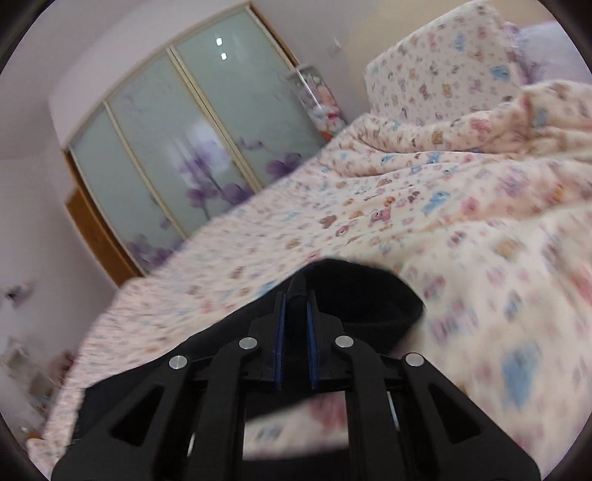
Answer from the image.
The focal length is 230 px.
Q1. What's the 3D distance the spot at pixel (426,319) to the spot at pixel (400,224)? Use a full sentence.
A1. The straight-line distance between the spot at pixel (426,319) and the spot at pixel (400,224) is 166 mm.

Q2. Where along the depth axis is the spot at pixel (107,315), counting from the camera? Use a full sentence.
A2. The spot at pixel (107,315) is at a depth of 853 mm.

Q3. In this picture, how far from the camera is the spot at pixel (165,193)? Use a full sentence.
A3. The distance from the camera to the spot at pixel (165,193) is 1868 mm.

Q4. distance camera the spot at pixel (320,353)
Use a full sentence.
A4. In camera coordinates, the spot at pixel (320,353) has a depth of 70 mm.

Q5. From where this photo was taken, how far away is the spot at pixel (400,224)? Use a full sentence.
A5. The z-distance from the camera to the spot at pixel (400,224) is 312 mm.

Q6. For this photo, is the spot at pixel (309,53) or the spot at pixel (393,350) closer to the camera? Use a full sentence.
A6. The nearer to the camera, of the spot at pixel (309,53) and the spot at pixel (393,350), is the spot at pixel (393,350).

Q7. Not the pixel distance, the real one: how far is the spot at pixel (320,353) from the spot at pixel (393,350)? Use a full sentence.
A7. The direct distance between the spot at pixel (320,353) and the spot at pixel (393,350) works out to 151 mm.

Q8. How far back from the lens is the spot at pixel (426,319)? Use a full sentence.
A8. Seen from the camera, the spot at pixel (426,319) lies at a depth of 182 mm.

